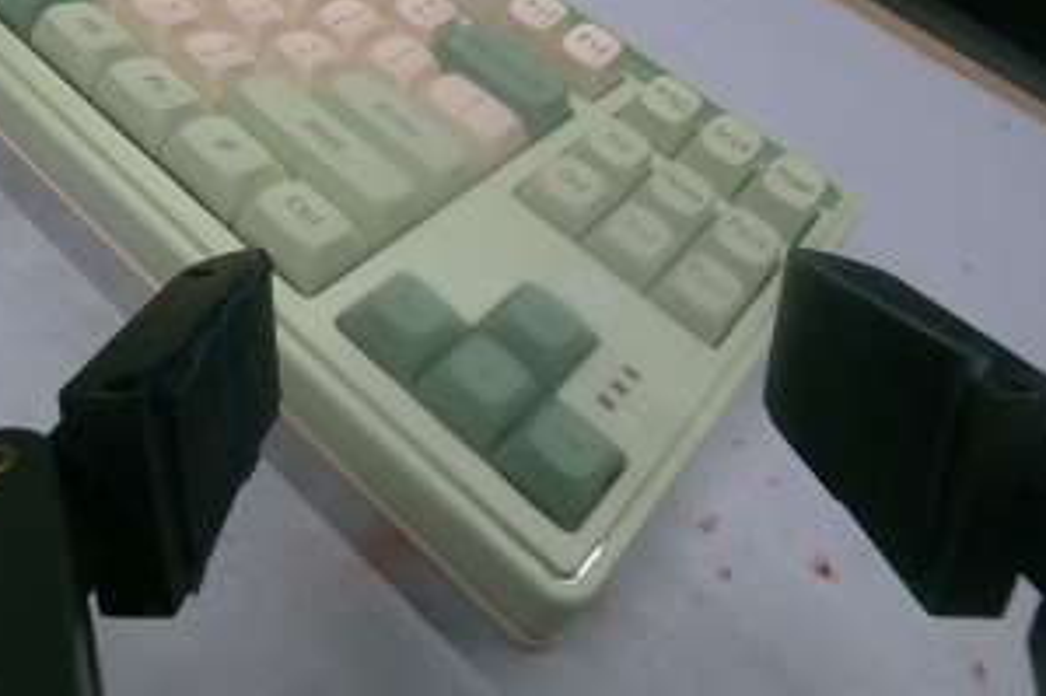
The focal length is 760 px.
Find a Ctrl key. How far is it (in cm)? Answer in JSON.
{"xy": [292, 222], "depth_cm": 14.9}
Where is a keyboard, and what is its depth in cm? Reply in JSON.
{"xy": [288, 78], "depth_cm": 18.0}
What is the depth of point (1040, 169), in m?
0.33
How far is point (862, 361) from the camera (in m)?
0.09
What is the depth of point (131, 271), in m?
0.16
